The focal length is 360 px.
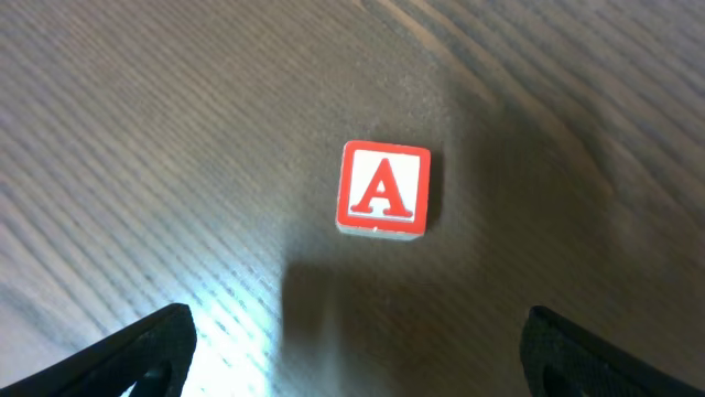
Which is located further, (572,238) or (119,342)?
(572,238)

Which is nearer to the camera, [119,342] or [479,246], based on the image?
[119,342]

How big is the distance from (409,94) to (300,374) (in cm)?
12.6

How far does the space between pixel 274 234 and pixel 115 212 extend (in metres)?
0.069

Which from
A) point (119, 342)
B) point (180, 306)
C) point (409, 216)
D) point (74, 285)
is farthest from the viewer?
point (74, 285)

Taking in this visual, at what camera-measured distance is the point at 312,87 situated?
16.1 centimetres

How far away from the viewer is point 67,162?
153 mm

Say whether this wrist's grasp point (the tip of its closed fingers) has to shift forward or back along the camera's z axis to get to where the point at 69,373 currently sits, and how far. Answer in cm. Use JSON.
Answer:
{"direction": "back", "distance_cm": 3.6}

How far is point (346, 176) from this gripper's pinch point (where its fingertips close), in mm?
50

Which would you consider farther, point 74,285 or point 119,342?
point 74,285

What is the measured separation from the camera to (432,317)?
0.143m

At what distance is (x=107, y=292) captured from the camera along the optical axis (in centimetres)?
14.4

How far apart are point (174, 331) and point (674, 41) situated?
235 mm

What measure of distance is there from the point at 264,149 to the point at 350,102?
43 millimetres

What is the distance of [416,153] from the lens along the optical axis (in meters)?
0.124

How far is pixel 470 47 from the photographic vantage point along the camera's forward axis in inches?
6.49

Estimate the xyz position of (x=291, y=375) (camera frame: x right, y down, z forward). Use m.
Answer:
(-0.025, 0.069, 0.139)

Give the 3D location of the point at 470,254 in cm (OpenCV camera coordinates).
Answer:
(4.8, 2.3, 14.8)

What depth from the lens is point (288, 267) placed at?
0.146 meters

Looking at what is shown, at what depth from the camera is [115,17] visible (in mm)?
166

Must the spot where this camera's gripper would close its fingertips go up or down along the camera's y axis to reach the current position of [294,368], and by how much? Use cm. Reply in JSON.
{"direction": "down", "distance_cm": 3.3}

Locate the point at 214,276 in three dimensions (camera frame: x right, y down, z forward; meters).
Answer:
(-0.057, 0.031, 0.145)

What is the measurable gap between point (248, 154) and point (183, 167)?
2.8 centimetres

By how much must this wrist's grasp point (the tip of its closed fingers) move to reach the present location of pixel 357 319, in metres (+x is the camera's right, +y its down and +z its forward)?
(0.002, 0.014, 0.048)

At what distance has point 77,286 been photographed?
0.474ft

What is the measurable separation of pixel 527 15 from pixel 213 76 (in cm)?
14.9

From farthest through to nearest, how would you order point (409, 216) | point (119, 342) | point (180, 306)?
point (409, 216) → point (180, 306) → point (119, 342)
